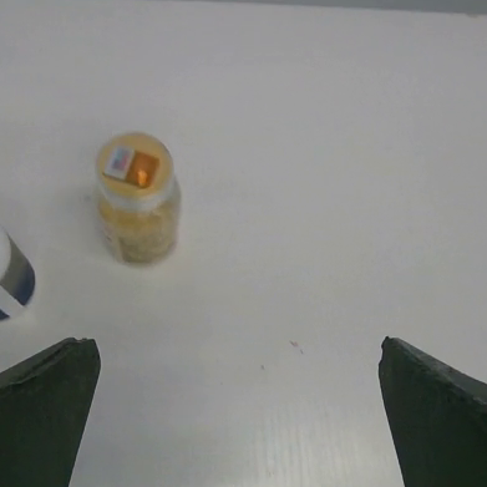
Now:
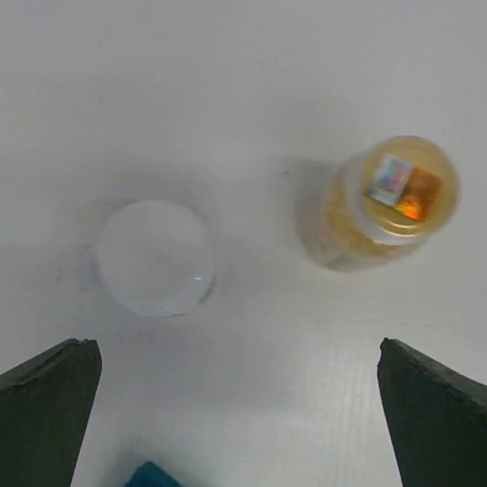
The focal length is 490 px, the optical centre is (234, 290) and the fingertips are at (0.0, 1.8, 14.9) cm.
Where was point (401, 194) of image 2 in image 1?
[129, 169]
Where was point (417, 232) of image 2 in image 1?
[153, 191]
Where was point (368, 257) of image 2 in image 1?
[136, 231]
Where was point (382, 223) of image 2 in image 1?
[126, 194]
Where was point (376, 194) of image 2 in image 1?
[112, 173]
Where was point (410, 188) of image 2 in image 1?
[136, 165]
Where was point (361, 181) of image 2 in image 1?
[100, 167]
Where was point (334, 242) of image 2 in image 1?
[110, 229]
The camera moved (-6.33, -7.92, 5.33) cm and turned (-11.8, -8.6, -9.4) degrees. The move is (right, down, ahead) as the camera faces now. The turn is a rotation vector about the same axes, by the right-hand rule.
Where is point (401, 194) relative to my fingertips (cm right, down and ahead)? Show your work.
In image 1: (129, 169)
Lens distortion: small
With the camera's turn undone = (129, 169) rotated by (11.8, 8.6, 9.4) degrees = (230, 47)
Shift in x = 230 − 401 = -171 px
Pixels from centre = 230 − 234 = -4 px
Depth = (focal length × move right − pixels from centre × move ahead) / shift = (490 × (-6.33) − (-4) × 5.33) / (-171) = (-3101.7 − (-21.32)) / (-171) = -3080.38 / (-171) = 18.0 cm
Right of the camera = (x − centre x) × depth / focal length = (401 − 234) × 18.0 / 490 = 6.1 cm
Down from the camera = (y − centre y) × depth / focal length = (194 − 290) × 18.0 / 490 = -3.5 cm
From the fingertips = (right, down, depth) − fingertips = (6.1, -3.5, 18.0) − (0.0, 1.8, 14.9) = (6.1, -5.3, 3.1) cm
If I closed now, would that point be between the fingertips? no
